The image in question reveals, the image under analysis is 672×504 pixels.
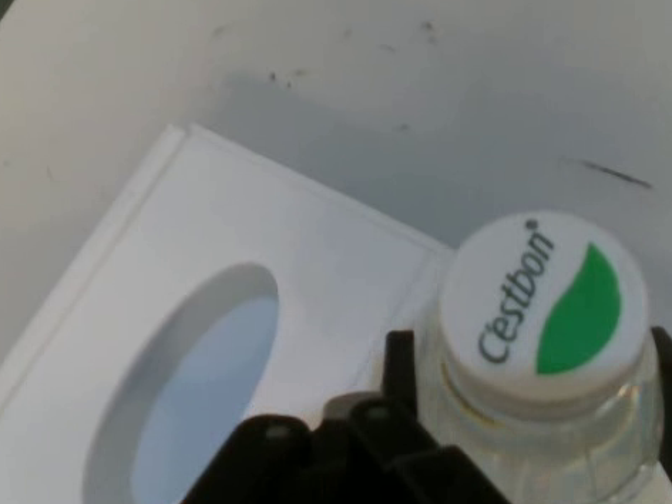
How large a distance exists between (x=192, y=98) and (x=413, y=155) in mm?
107

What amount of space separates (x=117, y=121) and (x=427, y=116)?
0.143 m

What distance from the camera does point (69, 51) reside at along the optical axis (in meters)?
0.417

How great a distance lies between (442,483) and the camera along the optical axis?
0.108 meters

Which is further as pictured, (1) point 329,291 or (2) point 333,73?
(2) point 333,73

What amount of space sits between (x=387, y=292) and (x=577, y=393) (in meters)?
0.124

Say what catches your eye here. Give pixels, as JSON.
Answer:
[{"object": "green leaf", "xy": [584, 316]}]

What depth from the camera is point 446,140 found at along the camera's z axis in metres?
0.362

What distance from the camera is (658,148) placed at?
34.1 cm

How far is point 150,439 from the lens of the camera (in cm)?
31.3

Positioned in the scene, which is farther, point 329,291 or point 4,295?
point 4,295

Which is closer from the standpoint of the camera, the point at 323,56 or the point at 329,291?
the point at 329,291

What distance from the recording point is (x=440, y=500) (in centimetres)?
10.4

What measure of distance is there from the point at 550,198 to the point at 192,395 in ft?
0.527

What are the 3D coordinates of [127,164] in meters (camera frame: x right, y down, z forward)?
(-0.093, -0.039, 0.389)

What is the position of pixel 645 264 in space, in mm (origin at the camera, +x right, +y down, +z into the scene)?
(118, 5, 327)

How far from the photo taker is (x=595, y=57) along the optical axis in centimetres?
36.0

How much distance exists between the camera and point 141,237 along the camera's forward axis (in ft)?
0.934
